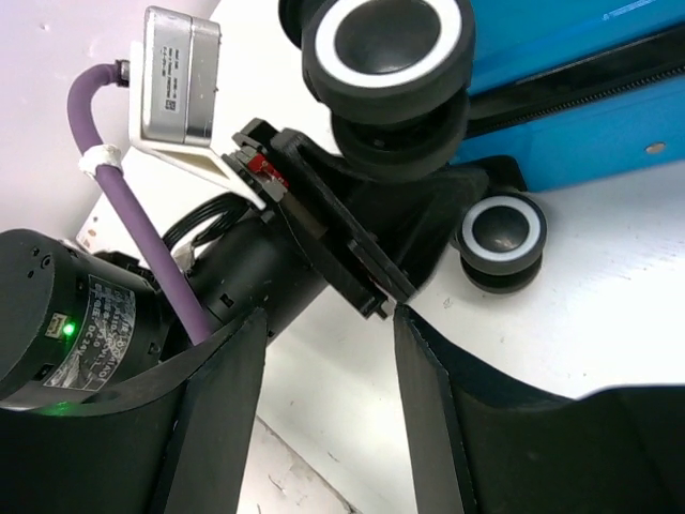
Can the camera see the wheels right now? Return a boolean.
True
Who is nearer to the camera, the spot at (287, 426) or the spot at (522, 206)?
The spot at (522, 206)
